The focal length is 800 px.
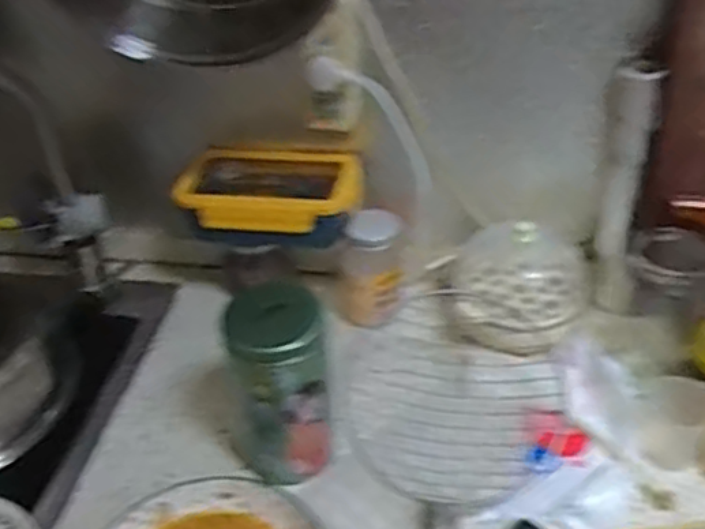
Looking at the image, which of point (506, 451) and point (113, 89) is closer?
point (506, 451)

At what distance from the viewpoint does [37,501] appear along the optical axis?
781 millimetres

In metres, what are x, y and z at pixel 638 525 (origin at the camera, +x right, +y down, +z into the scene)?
(0.259, 0.236, 0.721)

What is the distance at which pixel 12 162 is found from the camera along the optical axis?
1.037 meters

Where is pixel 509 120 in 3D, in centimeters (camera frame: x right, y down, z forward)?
(18.0, -16.5, 91.4)

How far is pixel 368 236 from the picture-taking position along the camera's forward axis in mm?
889

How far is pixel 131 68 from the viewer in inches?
34.01

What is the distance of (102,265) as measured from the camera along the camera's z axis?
103.9 cm

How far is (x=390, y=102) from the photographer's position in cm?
88.6

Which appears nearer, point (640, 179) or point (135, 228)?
point (640, 179)

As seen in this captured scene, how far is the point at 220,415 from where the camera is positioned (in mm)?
851

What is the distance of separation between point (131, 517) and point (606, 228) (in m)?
0.603

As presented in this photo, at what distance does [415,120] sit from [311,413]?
1.186ft

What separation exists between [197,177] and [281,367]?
1.060ft

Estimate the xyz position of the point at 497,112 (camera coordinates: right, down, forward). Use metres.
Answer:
(0.164, -0.173, 0.907)

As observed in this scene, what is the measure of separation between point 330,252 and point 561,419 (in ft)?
1.051

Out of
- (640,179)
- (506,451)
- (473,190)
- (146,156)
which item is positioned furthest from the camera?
(146,156)

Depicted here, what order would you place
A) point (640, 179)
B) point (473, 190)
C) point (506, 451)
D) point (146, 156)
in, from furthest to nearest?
point (146, 156) → point (473, 190) → point (640, 179) → point (506, 451)

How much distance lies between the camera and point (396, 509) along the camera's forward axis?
734 mm

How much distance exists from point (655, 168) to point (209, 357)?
532mm

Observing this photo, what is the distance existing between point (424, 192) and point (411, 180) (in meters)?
0.024

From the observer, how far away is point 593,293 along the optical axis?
0.912 meters

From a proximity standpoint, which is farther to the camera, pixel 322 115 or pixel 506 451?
pixel 322 115
